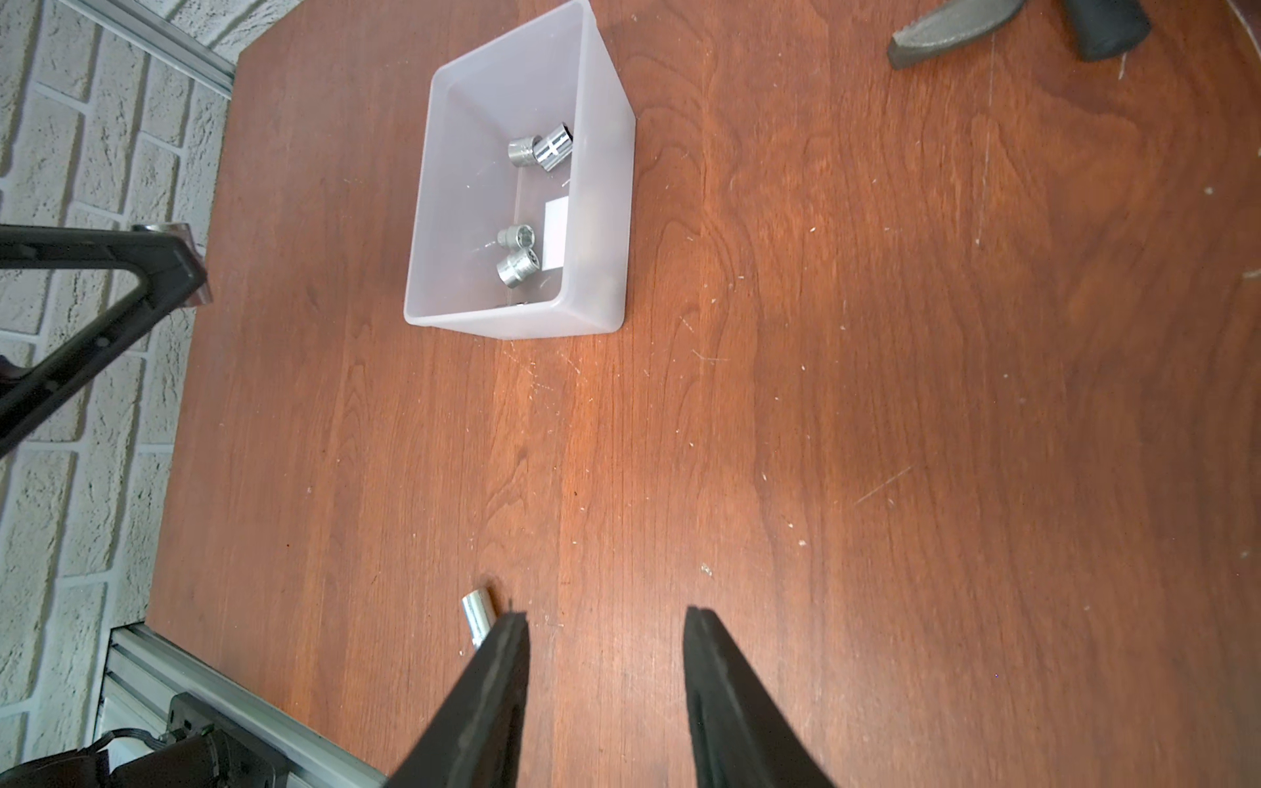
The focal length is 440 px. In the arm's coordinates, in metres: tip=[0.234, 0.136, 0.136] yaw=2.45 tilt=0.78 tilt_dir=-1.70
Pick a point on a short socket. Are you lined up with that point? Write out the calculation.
Short socket: at (519, 266)
Spot straight below the gripper: (742, 548)
Error right in the picture ≈ -0.134 m
Error up in the picture ≈ 0.155 m
Picture right, in the arm's axes = (cos(yaw), sin(yaw)) = (cos(2.45), sin(2.45)) = (-0.770, 0.638)
Picture up, in the arm's axes = (-sin(yaw), cos(yaw)) = (-0.638, -0.770)
Move = error right · picture right + error up · picture up = -0.134 · (-0.770, 0.638) + 0.155 · (-0.638, -0.770) = (0.004, -0.205) m
Target = tip + move = (0.234, 0.136) + (0.004, -0.205) = (0.238, -0.069) m
Length of the move = √(0.004² + (-0.205)²) = 0.205 m
Lined up (within 0.02 m)? 0.205 ≥ 0.02, so no
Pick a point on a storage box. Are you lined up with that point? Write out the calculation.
Storage box: at (536, 80)
Spot straight below the gripper: (742, 548)
Error right in the picture ≈ -0.101 m
Error up in the picture ≈ 0.245 m
Picture right, in the arm's axes = (cos(yaw), sin(yaw)) = (cos(2.45), sin(2.45)) = (-0.770, 0.638)
Picture up, in the arm's axes = (-sin(yaw), cos(yaw)) = (-0.638, -0.770)
Move = error right · picture right + error up · picture up = -0.101 · (-0.770, 0.638) + 0.245 · (-0.638, -0.770) = (-0.079, -0.253) m
Target = tip + move = (0.234, 0.136) + (-0.079, -0.253) = (0.155, -0.117) m
Length of the move = √((-0.079)² + (-0.253)²) = 0.265 m
Lined up (within 0.02 m)? 0.265 ≥ 0.02, so no
